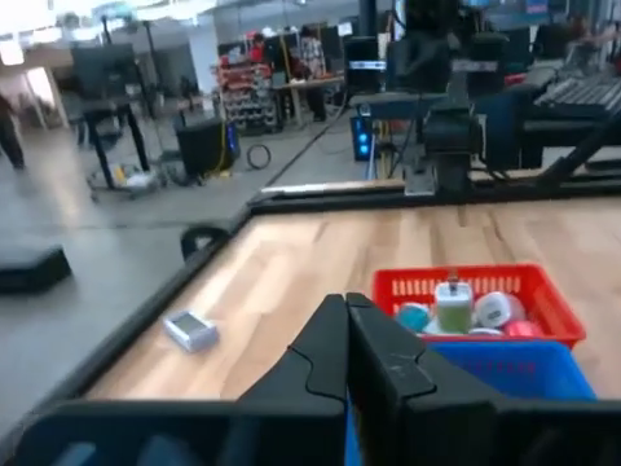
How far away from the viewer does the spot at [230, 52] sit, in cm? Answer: 477.7 cm from the camera.
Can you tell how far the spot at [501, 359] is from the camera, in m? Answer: Close to 0.293 m.
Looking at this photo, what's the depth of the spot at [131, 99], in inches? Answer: Maybe 151.9 in.
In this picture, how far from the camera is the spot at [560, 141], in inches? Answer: Depth: 35.5 in.
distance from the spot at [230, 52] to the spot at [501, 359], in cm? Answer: Around 508.1 cm.
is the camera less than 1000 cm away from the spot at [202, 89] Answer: Yes.
